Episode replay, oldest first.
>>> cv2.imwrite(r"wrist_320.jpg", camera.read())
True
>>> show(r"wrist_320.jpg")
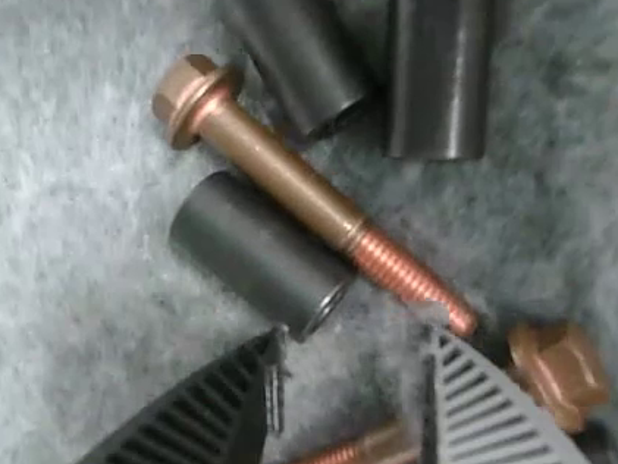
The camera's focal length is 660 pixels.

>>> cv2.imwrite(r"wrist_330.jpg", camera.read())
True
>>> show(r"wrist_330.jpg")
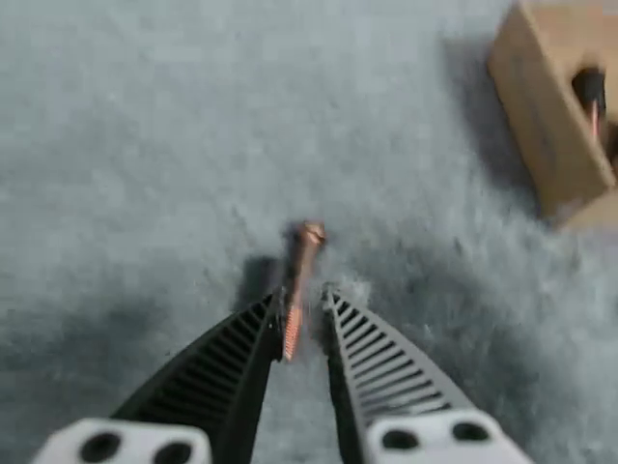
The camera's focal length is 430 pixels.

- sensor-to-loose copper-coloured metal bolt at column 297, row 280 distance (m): 0.226
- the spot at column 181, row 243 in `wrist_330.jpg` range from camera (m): 0.240
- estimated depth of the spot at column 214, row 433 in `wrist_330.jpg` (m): 0.076
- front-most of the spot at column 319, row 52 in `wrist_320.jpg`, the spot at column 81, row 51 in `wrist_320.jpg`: spot at column 319, row 52 in `wrist_320.jpg`
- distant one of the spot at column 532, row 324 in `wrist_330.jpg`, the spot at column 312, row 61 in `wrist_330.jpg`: spot at column 312, row 61 in `wrist_330.jpg`
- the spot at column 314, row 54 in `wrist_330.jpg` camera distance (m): 0.319
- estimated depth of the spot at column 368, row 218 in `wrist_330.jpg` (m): 0.253
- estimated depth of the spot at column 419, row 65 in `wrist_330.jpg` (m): 0.319
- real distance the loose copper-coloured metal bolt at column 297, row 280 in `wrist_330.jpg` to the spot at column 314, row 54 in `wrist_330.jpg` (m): 0.181
